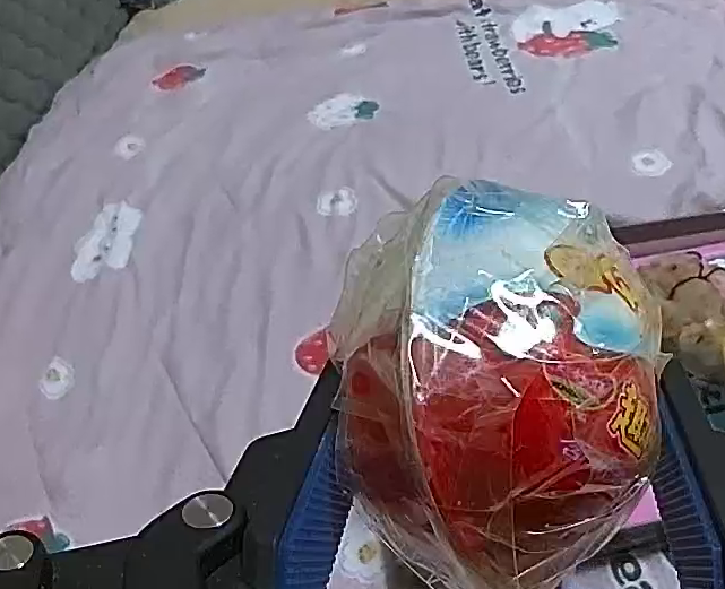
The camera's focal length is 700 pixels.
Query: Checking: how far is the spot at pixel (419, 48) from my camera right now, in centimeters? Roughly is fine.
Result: About 77 cm.
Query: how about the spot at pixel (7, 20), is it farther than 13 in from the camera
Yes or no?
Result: yes
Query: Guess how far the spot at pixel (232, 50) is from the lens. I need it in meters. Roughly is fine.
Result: Looks like 0.84 m.
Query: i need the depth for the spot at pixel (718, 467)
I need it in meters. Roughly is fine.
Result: Close to 0.08 m.
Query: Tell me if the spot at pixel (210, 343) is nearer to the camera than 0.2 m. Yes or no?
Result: no
